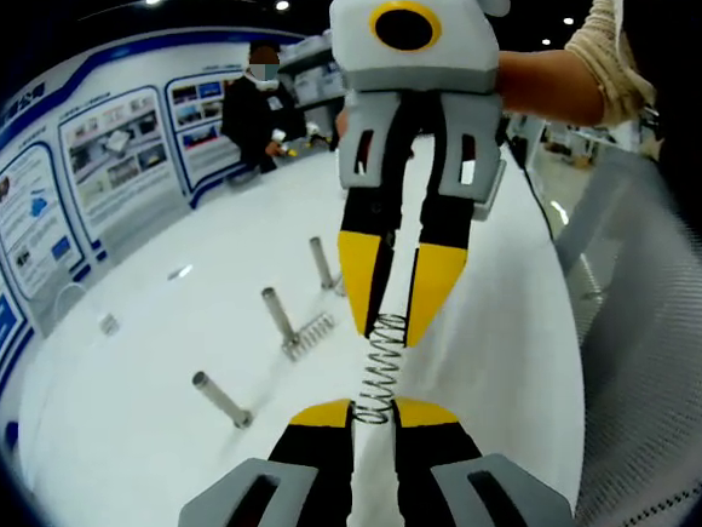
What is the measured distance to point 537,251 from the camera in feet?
0.84

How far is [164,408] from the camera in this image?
0.543 feet

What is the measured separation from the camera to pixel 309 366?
0.632 ft

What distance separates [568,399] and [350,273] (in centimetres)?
17.3

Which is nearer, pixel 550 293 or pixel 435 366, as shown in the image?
pixel 435 366

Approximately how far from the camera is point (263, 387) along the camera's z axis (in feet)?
0.60

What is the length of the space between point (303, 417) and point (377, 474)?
3.03 inches

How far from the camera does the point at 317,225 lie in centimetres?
43.9

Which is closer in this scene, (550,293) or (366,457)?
(366,457)

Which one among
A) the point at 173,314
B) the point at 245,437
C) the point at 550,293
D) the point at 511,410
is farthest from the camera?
the point at 173,314

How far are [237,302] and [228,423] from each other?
0.16 m

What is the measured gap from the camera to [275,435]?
144mm

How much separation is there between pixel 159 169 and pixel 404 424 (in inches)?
92.29

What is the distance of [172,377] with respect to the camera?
0.20 meters

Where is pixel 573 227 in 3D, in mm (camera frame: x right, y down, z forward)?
(276, -51, 230)

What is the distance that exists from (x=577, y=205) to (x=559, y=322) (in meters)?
0.17

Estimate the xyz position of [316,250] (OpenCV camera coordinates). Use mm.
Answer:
(-34, -13, 253)

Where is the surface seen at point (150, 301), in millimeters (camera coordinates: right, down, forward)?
(-356, 59, 349)

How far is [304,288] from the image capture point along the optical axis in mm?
286

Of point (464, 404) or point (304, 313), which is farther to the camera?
point (304, 313)

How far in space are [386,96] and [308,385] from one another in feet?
0.65

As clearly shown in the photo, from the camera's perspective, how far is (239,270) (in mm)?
359

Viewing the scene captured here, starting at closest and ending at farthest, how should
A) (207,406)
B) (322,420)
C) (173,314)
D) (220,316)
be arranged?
(322,420) → (207,406) → (220,316) → (173,314)
